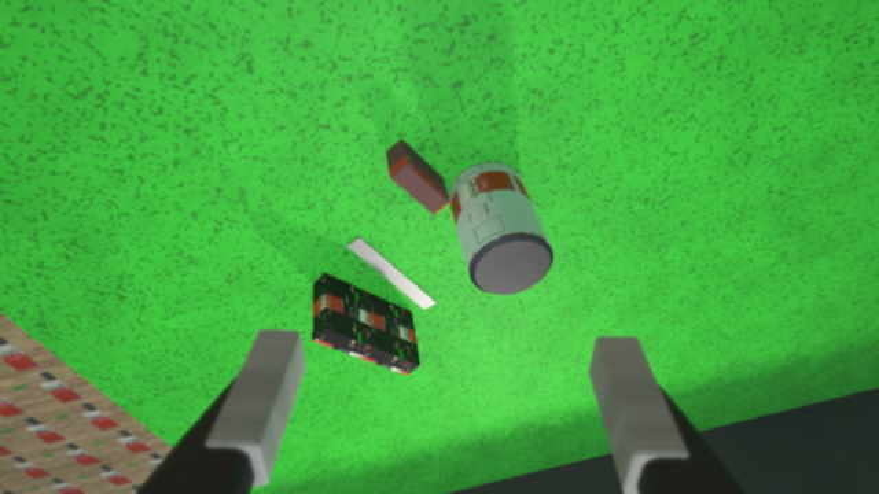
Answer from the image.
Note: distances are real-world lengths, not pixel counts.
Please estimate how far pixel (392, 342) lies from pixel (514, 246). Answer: 20.9 cm.
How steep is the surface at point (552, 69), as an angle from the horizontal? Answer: 0 degrees.
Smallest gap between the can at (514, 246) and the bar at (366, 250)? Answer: 9.3 cm.
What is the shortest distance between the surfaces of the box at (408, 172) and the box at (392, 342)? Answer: 14.8 cm.
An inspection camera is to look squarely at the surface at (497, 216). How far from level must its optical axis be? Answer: 0 degrees.
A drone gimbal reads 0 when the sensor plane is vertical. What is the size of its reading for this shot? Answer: 46 degrees.
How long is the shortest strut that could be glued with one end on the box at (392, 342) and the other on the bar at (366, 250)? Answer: 1.4 cm.
